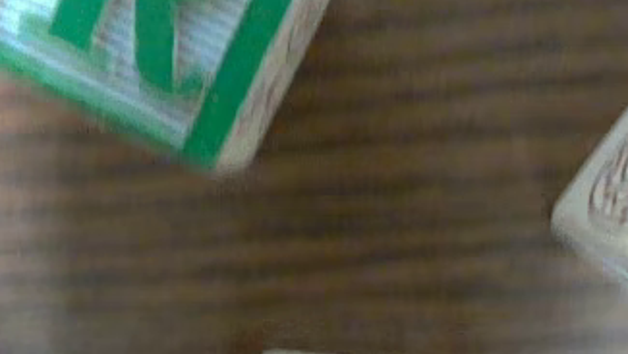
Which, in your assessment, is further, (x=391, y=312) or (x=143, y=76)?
(x=391, y=312)

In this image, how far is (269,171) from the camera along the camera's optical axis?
9.3 cm

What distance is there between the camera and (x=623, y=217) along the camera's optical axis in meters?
0.071

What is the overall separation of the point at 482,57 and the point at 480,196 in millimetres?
20

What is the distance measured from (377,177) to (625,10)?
42 millimetres

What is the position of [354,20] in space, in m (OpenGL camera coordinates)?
(0.006, 0.022, -0.091)

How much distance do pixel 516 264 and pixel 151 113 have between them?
0.058 m

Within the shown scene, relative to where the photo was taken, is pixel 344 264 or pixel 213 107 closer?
pixel 213 107

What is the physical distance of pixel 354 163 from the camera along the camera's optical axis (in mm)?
93

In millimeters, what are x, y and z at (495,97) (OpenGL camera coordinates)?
(26, 11, -91)

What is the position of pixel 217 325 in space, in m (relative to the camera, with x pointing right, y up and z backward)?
(-0.015, -0.023, -0.095)

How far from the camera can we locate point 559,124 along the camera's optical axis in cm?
9.1

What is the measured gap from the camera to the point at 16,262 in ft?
0.315

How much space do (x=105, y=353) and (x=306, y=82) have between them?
52mm

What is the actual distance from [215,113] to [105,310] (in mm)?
48

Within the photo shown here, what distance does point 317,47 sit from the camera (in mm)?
92

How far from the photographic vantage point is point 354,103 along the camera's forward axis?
0.302 ft

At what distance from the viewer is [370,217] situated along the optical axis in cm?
9.3

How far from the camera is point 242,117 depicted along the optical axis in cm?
6.5
